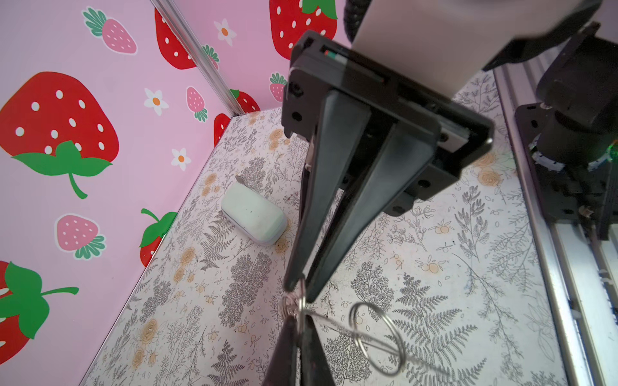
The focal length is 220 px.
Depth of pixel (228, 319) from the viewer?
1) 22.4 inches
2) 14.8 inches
2) 14.8 inches
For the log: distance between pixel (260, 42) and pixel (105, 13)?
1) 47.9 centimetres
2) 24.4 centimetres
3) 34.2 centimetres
3) 34.2 centimetres
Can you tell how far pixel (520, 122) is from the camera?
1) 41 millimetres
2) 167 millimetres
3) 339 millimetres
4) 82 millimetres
3) 339 millimetres
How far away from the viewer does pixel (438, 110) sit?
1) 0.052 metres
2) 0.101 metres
2) 0.101 metres
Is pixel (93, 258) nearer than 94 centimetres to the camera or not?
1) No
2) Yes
2) Yes
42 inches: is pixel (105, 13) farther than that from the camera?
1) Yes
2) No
2) No
